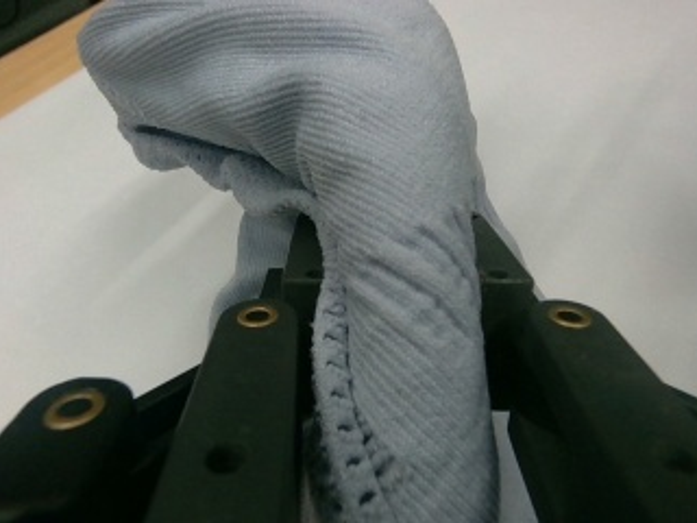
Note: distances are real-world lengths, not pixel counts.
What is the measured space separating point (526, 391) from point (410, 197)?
36mm

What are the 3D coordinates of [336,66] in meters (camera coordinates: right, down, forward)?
(-0.002, -0.034, 0.082)

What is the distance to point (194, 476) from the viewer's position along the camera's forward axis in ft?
0.158

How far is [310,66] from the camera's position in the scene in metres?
0.083

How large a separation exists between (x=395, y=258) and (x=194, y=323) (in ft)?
0.545

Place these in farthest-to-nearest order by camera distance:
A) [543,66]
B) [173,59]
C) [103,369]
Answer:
[543,66] → [103,369] → [173,59]

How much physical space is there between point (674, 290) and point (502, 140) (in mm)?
118

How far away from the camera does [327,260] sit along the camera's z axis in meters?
0.084

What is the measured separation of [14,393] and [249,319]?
18.5 cm

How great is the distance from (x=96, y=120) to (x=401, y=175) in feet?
0.929

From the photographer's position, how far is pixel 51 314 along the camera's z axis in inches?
8.76

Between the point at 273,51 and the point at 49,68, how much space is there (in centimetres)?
36.3

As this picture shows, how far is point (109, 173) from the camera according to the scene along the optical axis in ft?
0.885

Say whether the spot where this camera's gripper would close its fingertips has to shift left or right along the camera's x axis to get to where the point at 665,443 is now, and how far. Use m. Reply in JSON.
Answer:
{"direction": "right", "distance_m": 0.023}

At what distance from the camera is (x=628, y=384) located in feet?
0.197

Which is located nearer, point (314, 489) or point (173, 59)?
point (314, 489)

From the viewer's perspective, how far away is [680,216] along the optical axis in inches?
9.31

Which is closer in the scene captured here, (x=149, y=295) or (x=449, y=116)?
(x=449, y=116)

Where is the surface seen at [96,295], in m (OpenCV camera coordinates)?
(-0.120, 0.016, 0.227)

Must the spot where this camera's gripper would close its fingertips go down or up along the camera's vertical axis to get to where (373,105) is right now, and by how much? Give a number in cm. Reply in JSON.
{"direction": "up", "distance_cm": 2.8}

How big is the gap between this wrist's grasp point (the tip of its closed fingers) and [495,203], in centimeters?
15.3

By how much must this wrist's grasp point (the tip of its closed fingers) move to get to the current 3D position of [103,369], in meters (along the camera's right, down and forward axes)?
(-0.118, 0.045, 0.095)

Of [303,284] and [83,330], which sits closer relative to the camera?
[303,284]

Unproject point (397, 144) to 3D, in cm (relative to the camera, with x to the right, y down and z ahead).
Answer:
(0.8, -1.9, 7.8)

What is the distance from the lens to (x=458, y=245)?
76mm

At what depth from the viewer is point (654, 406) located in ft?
0.185

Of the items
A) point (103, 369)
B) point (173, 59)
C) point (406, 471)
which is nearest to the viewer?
point (406, 471)
